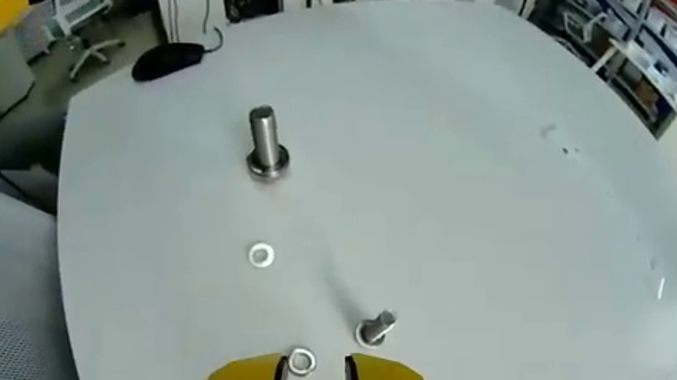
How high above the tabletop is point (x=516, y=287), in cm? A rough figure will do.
0
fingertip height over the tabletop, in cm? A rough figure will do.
7
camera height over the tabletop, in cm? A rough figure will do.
21
